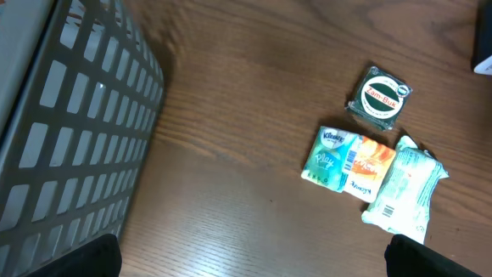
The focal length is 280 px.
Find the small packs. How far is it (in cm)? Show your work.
Location: (329, 157)
Endpoints: (320, 184), (343, 130)
Size in pixels = √((343 - 320)² + (184 - 130)²) = 59 px
True size ≈ 7.4 cm
Depth = focal length · true size / size in pixels = 280 · 7.4 / 59 = 35.1 cm
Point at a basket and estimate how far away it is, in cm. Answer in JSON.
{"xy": [63, 153], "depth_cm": 18.6}
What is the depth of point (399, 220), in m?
0.347
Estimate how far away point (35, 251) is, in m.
0.184
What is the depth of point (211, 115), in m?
0.386
